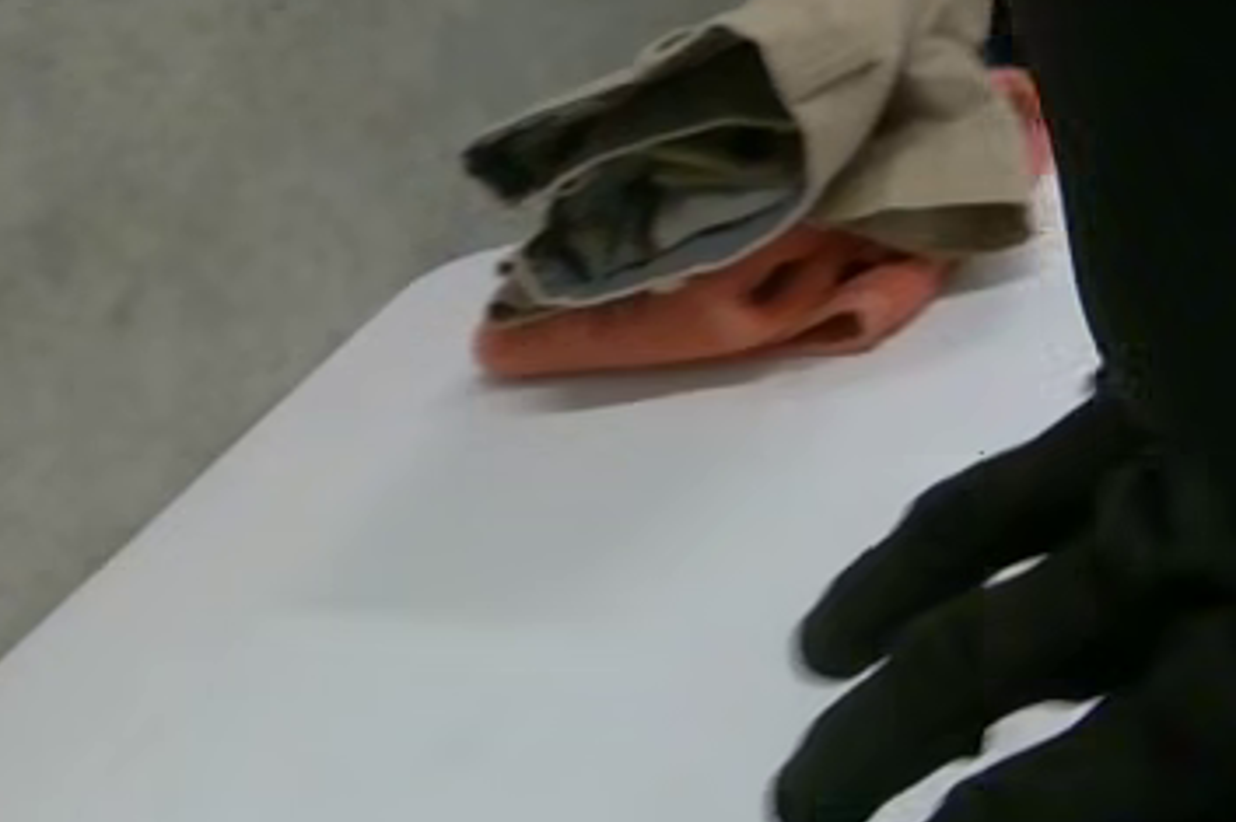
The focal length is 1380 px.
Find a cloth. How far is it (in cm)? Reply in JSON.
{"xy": [831, 103], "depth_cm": 49.7}
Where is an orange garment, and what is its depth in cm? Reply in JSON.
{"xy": [824, 288], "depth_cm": 54.8}
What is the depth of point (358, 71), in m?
0.965
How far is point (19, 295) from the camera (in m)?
0.744
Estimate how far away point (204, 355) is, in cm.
82.9
